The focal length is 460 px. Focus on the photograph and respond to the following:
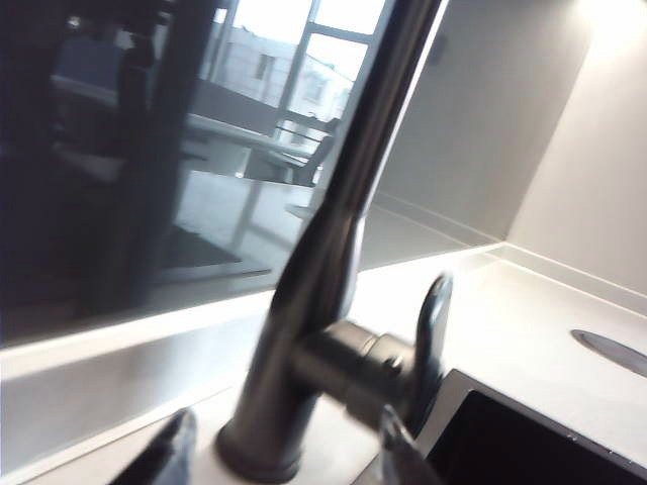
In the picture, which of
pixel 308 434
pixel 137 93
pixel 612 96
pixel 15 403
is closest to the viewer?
pixel 15 403

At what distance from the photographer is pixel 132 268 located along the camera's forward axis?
225mm

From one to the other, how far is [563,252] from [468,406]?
3.323 ft

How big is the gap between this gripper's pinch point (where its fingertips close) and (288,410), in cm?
13.2

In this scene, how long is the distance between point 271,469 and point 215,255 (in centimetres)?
12.0

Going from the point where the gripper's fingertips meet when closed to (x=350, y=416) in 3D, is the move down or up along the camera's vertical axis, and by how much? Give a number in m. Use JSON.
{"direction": "down", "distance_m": 0.039}

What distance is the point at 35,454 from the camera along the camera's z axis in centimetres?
19.5

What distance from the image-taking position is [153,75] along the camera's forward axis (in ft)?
0.656

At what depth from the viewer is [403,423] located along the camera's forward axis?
0.185 metres

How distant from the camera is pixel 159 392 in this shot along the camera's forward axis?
24.4 cm

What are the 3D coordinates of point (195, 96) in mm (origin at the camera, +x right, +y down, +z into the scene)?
(-65, -70, 219)

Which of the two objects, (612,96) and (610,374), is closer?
(610,374)

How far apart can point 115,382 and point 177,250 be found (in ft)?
0.230

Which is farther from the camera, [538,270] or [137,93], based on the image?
[538,270]

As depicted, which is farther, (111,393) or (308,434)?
(308,434)

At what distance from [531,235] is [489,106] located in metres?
0.737

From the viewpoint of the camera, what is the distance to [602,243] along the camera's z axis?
1222 mm

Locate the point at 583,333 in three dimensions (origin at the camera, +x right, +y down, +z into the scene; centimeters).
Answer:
(42.6, 15.3, 78.2)

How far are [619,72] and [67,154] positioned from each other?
136.6 cm

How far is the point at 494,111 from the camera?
70.6 cm

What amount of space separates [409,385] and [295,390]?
64 mm

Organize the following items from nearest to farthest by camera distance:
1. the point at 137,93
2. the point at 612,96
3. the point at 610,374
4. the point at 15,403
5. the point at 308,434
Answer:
1. the point at 15,403
2. the point at 137,93
3. the point at 308,434
4. the point at 610,374
5. the point at 612,96

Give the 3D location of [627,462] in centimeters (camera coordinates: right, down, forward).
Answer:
(24.2, 18.0, 37.6)

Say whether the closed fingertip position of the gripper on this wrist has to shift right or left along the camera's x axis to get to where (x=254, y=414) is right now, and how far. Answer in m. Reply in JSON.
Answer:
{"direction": "left", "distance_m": 0.029}

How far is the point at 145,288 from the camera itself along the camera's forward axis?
234mm

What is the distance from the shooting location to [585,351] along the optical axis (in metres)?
0.692

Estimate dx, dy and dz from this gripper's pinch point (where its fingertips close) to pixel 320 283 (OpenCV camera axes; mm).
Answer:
(4, -19, 122)
